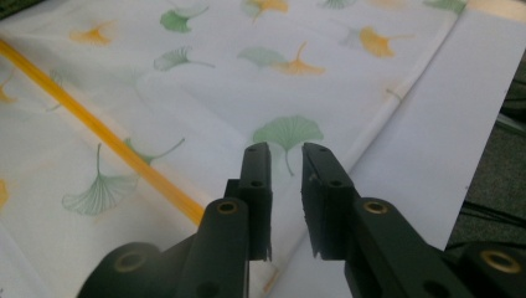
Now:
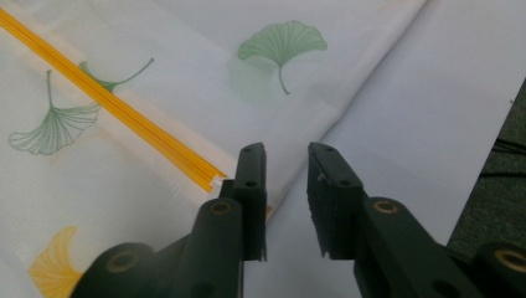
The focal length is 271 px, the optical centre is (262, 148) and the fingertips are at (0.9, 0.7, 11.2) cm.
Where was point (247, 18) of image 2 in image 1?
[261, 110]
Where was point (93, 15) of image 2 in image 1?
[139, 101]
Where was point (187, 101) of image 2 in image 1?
[211, 175]
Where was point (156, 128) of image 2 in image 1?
[185, 197]
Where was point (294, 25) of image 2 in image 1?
[297, 119]
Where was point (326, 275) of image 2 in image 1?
out of view
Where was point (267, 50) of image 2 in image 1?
[276, 137]
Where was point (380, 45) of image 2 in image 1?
[365, 138]
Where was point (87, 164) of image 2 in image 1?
[125, 225]
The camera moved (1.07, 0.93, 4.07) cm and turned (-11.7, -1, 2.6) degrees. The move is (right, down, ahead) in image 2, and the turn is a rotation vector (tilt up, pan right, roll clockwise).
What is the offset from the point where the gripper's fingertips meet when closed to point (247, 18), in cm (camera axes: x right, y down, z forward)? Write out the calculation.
In image 1: (261, 110)
Lens distortion: small
Corrected for the turn = (261, 110) rotated by (11.7, 1, -2.6) degrees = (263, 51)
Parallax in y = 51 - 18 = 33 px
Pixels from centre = 51 - 148 = -97 px
Depth = (focal length * move down - pixels from centre * move ahead) / parallax = (271 * 0.93 - (-97) * 4.07) / 33 = (252.03 - (-394.79)) / 33 = 646.82 / 33 = 19.6 cm
Right of the camera = (x - centre x) * depth / focal length = (247 - 262) * 19.6 / 271 = -1.1 cm
Down from the camera = (y - centre y) * depth / focal length = (18 - 148) * 19.6 / 271 = -9.4 cm
Offset = (right, down, depth) - fingertips = (-1.1, -9.4, 19.6) - (0.9, 0.7, 11.2) = (-2.0, -10.1, 8.4) cm
Between the fingers? no
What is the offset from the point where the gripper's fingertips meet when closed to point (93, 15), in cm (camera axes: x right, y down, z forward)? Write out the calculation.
In image 1: (139, 101)
Lens distortion: small
Corrected for the turn = (139, 101) rotated by (11.7, 1, -2.6) degrees = (135, 48)
Parallax in x = 135 - 93 = 42 px
Pixels from centre = 135 - 262 = -127 px
Depth = (focal length * move right - pixels from centre * move ahead) / parallax = (271 * 1.07 - (-127) * 4.07) / 42 = (289.97 - (-516.89)) / 42 = 806.86 / 42 = 19.2 cm
Right of the camera: about -12.1 cm
Down from the camera: about -9.6 cm
Offset = (right, down, depth) - fingertips = (-12.1, -9.6, 19.2) - (0.9, 0.7, 11.2) = (-13.0, -10.3, 8.0) cm
Between the fingers? no
